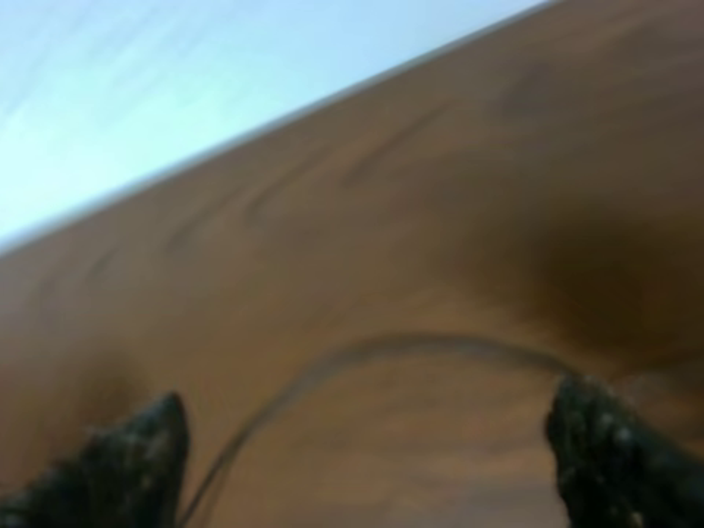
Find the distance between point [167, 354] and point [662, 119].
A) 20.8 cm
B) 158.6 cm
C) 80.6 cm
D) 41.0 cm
D
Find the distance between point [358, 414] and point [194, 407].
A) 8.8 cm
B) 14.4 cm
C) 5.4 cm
B
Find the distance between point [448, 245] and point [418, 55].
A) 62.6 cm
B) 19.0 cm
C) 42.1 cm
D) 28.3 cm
B
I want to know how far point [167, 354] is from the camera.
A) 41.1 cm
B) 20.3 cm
A
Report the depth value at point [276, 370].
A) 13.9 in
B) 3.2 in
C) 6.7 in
A
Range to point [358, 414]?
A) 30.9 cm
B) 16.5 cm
A
